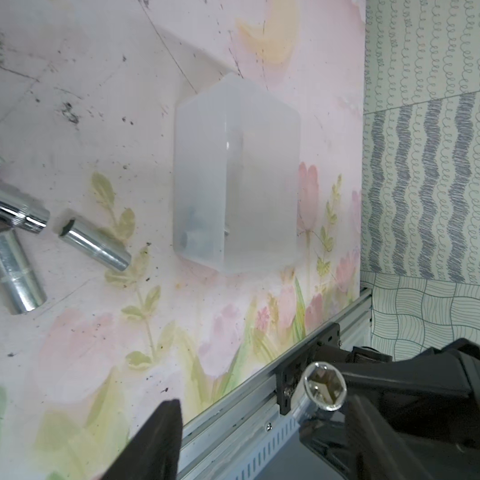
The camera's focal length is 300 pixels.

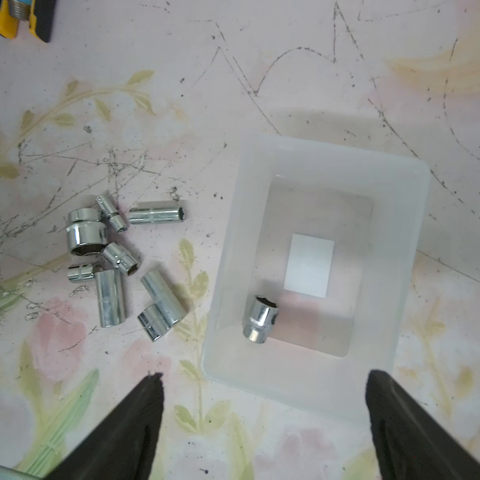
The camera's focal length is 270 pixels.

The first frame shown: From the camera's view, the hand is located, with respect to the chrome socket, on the right.
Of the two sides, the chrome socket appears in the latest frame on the left.
